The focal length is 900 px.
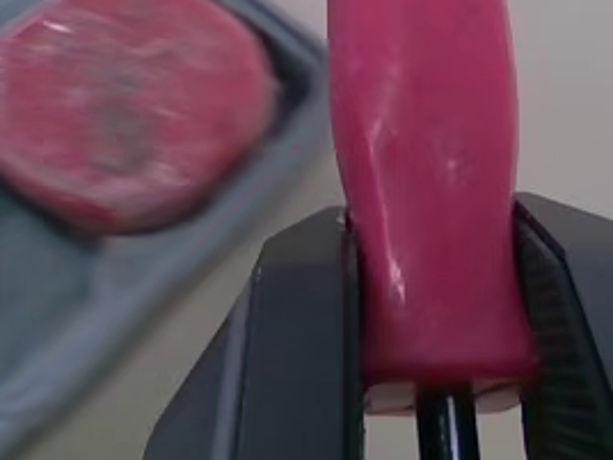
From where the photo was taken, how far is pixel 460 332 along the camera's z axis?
84 millimetres

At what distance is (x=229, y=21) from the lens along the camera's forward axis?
18.1 centimetres

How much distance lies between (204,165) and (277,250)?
0.265 ft

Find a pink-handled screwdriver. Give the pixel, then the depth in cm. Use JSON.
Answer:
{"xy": [417, 60], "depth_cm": 9.5}

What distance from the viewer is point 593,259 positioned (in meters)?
0.080

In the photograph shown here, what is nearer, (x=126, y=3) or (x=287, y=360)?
(x=287, y=360)

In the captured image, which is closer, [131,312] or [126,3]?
[131,312]

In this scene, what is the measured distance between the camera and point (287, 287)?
0.259 ft

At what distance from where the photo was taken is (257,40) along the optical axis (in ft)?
0.605

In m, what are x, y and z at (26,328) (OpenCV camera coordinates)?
(-0.048, 0.017, 0.159)

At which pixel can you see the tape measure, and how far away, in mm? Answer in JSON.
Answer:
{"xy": [106, 92], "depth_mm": 173}

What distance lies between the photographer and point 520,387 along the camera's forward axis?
8.7cm

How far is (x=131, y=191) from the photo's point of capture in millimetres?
162

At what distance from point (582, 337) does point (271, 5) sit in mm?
132

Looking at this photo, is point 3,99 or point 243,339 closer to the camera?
point 243,339

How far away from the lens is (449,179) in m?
0.090

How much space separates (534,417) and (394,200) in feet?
0.081

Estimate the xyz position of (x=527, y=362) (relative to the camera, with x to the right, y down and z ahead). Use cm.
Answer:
(2.0, 1.2, 8.3)

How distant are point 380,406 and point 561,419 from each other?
0.072 feet
